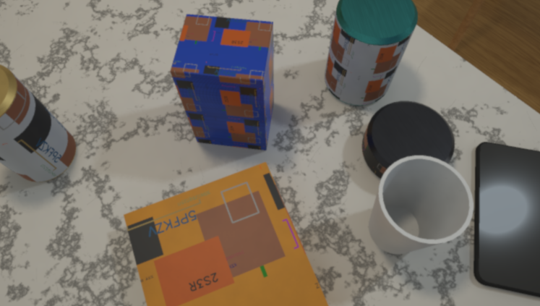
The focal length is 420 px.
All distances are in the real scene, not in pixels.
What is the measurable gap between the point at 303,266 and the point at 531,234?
0.721 ft

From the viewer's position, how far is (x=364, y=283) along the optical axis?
0.386 meters

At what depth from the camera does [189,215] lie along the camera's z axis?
0.384 meters

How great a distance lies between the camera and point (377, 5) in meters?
0.383

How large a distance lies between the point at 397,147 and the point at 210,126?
18.4cm

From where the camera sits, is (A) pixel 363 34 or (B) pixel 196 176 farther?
(B) pixel 196 176

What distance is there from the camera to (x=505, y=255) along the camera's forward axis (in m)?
0.387

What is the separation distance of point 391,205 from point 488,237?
91 millimetres

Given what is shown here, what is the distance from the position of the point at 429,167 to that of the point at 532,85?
1415 mm

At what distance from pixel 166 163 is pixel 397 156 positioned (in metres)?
0.235

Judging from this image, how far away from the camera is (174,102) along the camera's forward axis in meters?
0.471

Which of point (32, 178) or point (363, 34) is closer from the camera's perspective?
point (363, 34)

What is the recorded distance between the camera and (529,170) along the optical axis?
423mm

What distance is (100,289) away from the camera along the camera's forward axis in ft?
1.267

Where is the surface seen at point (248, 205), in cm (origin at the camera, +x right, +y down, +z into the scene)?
(-2.0, 4.9, 38.7)

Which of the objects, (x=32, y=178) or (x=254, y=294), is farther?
(x=32, y=178)

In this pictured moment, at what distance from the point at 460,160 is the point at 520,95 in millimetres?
1254

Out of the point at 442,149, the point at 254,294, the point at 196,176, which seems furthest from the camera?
the point at 196,176

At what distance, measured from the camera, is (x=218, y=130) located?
416mm

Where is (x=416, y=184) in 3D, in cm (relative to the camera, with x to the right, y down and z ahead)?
(13.0, 2.8, 37.2)

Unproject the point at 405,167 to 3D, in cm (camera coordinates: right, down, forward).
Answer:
(11.2, 1.2, 34.7)

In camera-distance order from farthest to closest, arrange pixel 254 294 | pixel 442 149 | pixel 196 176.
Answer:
1. pixel 196 176
2. pixel 442 149
3. pixel 254 294

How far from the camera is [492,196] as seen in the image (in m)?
0.412
